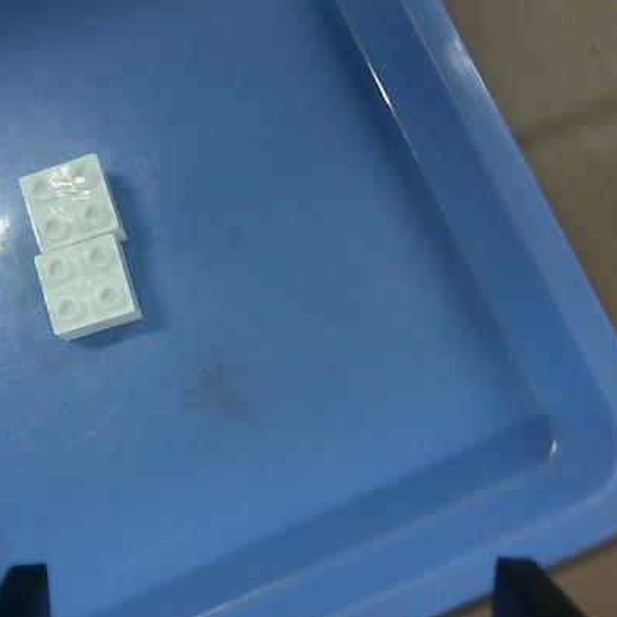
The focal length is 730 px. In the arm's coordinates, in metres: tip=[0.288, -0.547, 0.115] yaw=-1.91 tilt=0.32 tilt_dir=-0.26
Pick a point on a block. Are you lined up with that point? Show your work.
Block: pixel (87, 283)
Going straight down, the gripper lands at: (255, 530)
Gap right in the picture ≈ -0.061 m
Gap up in the picture ≈ 0.093 m
Picture right, in the arm's axes = (cos(yaw), sin(yaw)) = (cos(-1.91), sin(-1.91)) = (-0.333, -0.943)
Picture up, in the arm's axes = (-sin(yaw), cos(yaw)) = (0.943, -0.333)
Move = gap right × picture right + gap up × picture up = -0.061 × (-0.333, -0.943) + 0.093 × (0.943, -0.333) = (0.108, 0.027) m
Target = tip + move = (0.288, -0.547) + (0.108, 0.027) = (0.396, -0.520) m
Length of the move = √(0.108² + 0.027²) = 0.111 m
Lined up (within 0.02 m)? 0.111 ≥ 0.02, so no
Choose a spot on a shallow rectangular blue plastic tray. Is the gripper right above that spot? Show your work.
Shallow rectangular blue plastic tray: pixel (372, 391)
Going straight down, the gripper lands at: (255, 530)
Gap right in the picture ≈ 0.047 m
Gap up in the picture ≈ 0.051 m
Picture right, in the arm's axes = (cos(yaw), sin(yaw)) = (cos(-1.91), sin(-1.91)) = (-0.333, -0.943)
Picture up, in the arm's axes = (-sin(yaw), cos(yaw)) = (0.943, -0.333)
Move = gap right × picture right + gap up × picture up = 0.047 × (-0.333, -0.943) + 0.051 × (0.943, -0.333) = (0.032, -0.061) m
Target = tip + move = (0.288, -0.547) + (0.032, -0.061) = (0.320, -0.608) m
Length of the move = √(0.032² + (-0.061)²) = 0.069 m
Lined up (within 0.02 m)? 0.069 ≥ 0.02, so no
